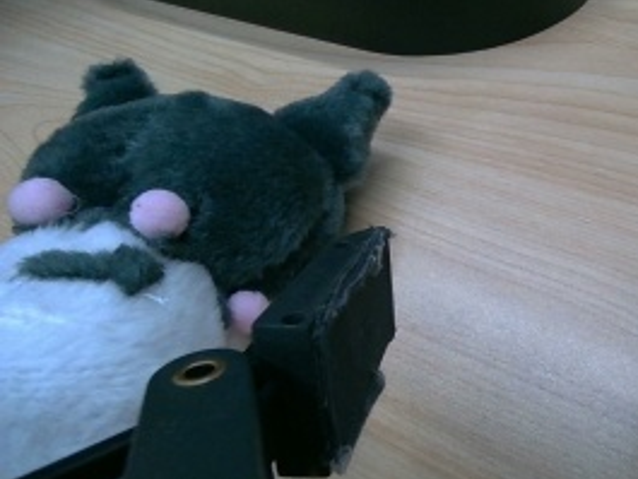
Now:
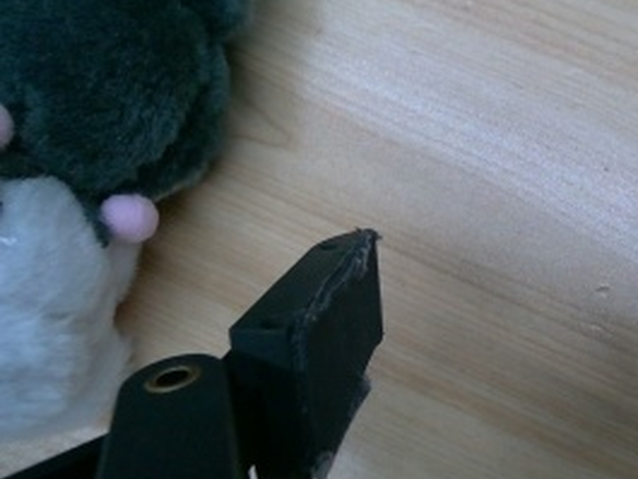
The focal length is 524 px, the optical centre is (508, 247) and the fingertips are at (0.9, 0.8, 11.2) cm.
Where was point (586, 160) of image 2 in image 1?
out of view
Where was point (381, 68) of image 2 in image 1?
[466, 212]
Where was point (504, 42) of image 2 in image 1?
[570, 190]
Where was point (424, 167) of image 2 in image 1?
[502, 287]
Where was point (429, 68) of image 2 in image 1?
[508, 211]
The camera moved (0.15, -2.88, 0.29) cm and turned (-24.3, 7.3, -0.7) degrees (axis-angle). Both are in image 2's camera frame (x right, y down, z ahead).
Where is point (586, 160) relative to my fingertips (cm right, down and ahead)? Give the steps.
Match in image 1: out of view, so can't triangulate
Depth ≈ 13.4 cm
Right of the camera = (x - centre x) * depth / focal length = (586 - 508) * 13.4 / 524 = 2.0 cm
Down from the camera = (y - centre y) * depth / focal length = (160 - 247) * 13.4 / 524 = -2.2 cm
From the fingertips = (right, down, depth) - fingertips = (2.0, -2.2, 13.4) - (0.9, 0.8, 11.2) = (1.1, -3.0, 2.2) cm
Would closing now pinch that exact spot? no
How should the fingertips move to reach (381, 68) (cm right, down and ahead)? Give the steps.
Match in image 1: (466, 212)
Lens distortion: small
Without the rotation = (466, 212) rotated by (24.3, -7.3, 0.7) degrees = (388, -38)
Shift in y = -38 - 68 = -106 px
Pixels from centre = -38 - 247 = -285 px
Depth = (focal length * move down - pixels from centre * move ahead) / shift = (524 * (-2.88) - (-285) * 0.29) / (-106) = (-1509.12 - (-82.65)) / (-106) = -1426.47 / (-106) = 13.5 cm
Right of the camera = (x - centre x) * depth / focal length = (381 - 508) * 13.5 / 524 = -3.3 cm
Down from the camera = (y - centre y) * depth / focal length = (68 - 247) * 13.5 / 524 = -4.6 cm
From the fingertips = (right, down, depth) - fingertips = (-3.3, -4.6, 13.5) - (0.9, 0.8, 11.2) = (-4.2, -5.4, 2.3) cm
Would closing now pinch that exact spot? no
